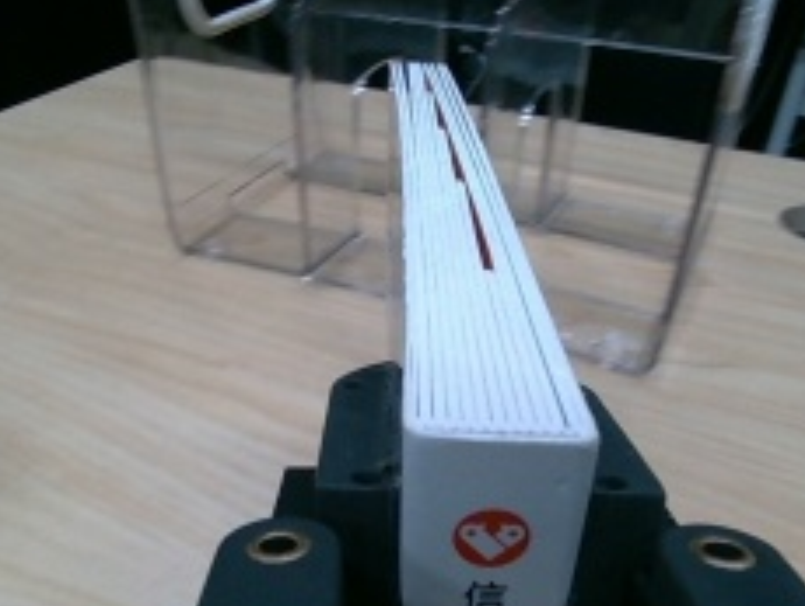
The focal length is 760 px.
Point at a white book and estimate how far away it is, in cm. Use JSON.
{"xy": [495, 415], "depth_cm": 6.9}
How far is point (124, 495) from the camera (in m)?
0.26
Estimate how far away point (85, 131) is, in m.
0.52
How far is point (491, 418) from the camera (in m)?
0.07
